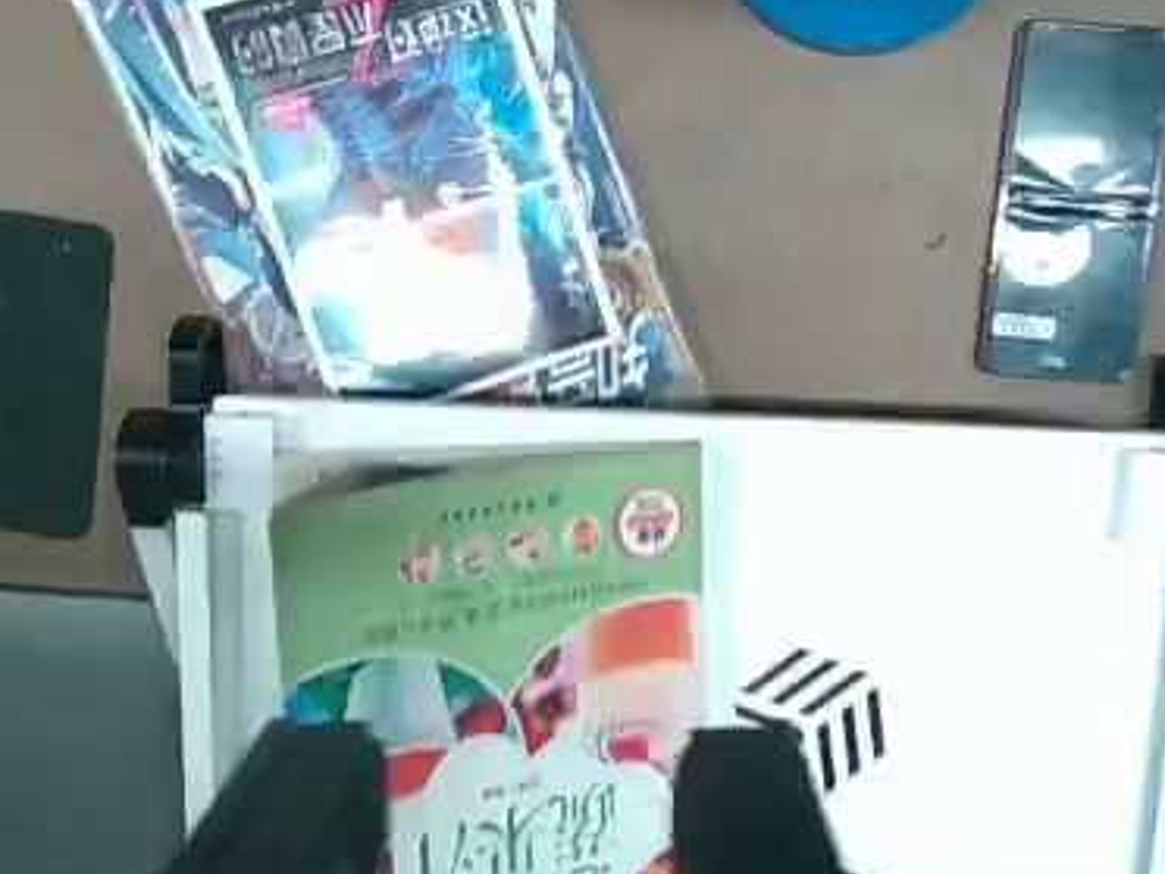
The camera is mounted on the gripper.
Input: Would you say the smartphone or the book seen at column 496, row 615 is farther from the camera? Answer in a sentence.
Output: From the camera's viewpoint, the farther of the smartphone and the book seen at column 496, row 615 is the smartphone.
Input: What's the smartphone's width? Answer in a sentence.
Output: The physical width of the smartphone comes out to 0.076 m.
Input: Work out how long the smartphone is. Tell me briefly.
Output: At full length, the smartphone measures close to 0.167 m.
